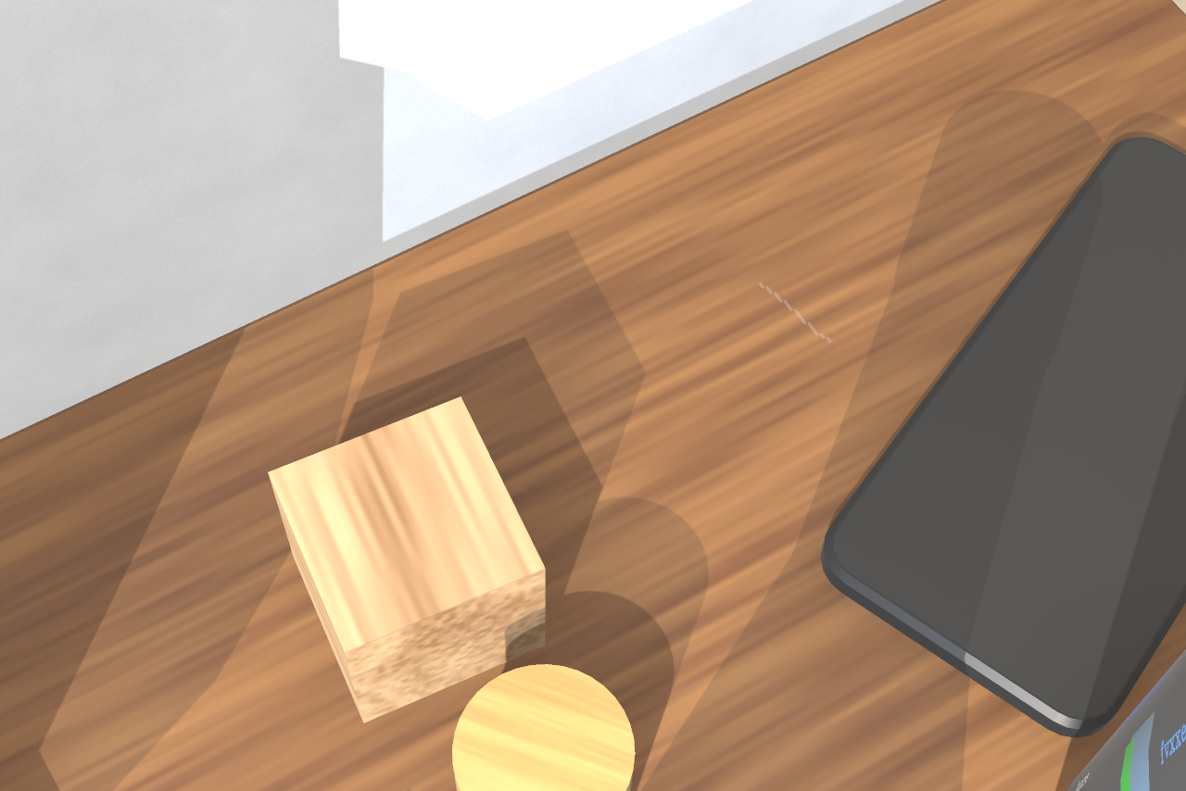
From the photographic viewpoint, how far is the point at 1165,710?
285mm

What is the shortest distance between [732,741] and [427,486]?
8.2 centimetres

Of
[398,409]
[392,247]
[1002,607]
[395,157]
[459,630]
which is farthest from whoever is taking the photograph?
[392,247]

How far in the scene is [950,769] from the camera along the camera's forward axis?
0.366 meters

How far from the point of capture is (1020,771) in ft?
1.201

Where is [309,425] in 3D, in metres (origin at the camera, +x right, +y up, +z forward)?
(-0.062, -0.007, 0.400)

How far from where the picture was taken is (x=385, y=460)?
0.352m

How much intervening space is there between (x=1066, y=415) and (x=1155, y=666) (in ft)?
0.186

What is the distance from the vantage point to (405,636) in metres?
0.339

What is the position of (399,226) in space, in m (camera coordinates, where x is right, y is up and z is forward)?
(-0.055, 0.048, 0.521)

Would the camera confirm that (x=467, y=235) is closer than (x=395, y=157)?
Yes

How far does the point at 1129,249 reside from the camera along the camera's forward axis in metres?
0.418

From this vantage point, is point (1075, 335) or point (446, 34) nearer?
point (1075, 335)

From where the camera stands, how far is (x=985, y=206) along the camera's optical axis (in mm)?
433

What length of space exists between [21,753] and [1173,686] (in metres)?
0.221

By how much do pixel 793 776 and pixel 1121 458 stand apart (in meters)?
0.100

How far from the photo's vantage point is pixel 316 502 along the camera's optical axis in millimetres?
347
